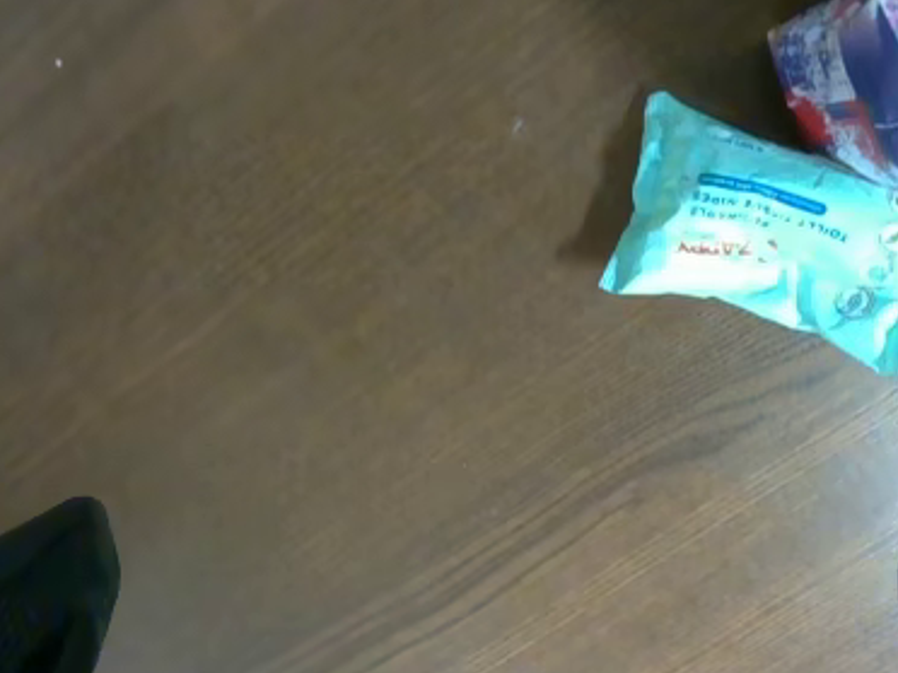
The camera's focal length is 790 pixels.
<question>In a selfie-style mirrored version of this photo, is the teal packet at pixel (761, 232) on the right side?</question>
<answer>no</answer>
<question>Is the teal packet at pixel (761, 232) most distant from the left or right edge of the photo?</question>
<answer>left</answer>
